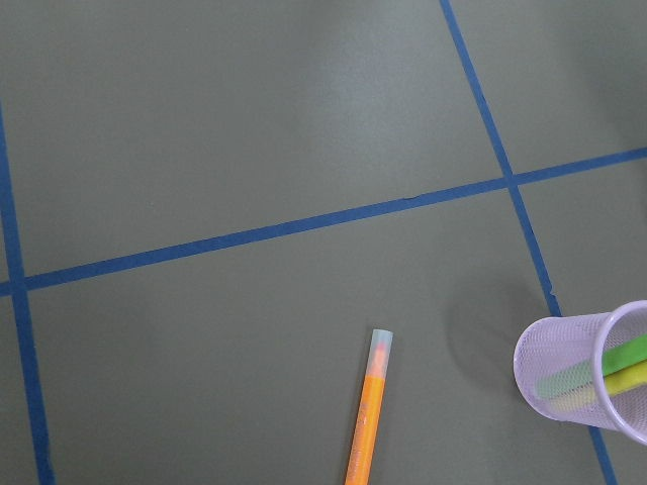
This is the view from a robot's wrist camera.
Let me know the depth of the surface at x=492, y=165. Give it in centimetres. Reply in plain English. From where the picture was taken, the surface at x=492, y=165 is about 42.2cm away.
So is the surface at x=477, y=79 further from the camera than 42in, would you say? no
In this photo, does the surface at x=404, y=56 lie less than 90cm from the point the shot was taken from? yes
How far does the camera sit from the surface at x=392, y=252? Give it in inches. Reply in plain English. The surface at x=392, y=252 appears at a camera distance of 15.3in.
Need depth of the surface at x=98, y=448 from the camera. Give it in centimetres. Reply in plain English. The surface at x=98, y=448 is at a depth of 32.0cm.
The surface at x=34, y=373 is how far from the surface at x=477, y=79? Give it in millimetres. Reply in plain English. A string stretched from the surface at x=477, y=79 to the surface at x=34, y=373 would measure 437mm.
